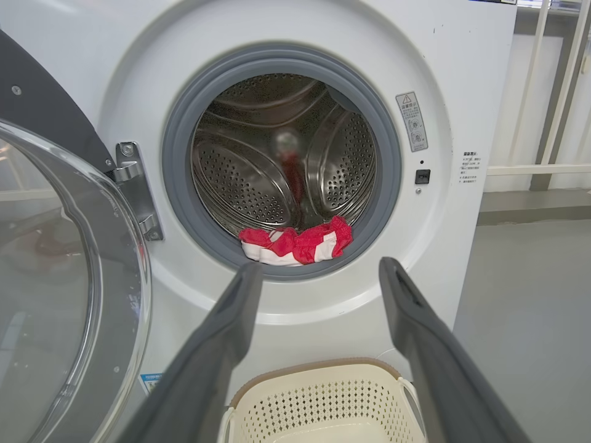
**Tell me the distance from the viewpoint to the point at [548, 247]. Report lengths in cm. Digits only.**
97.2

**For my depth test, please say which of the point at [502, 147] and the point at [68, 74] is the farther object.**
point at [502, 147]

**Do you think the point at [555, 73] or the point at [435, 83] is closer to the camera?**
point at [435, 83]

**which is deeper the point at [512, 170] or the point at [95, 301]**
point at [512, 170]

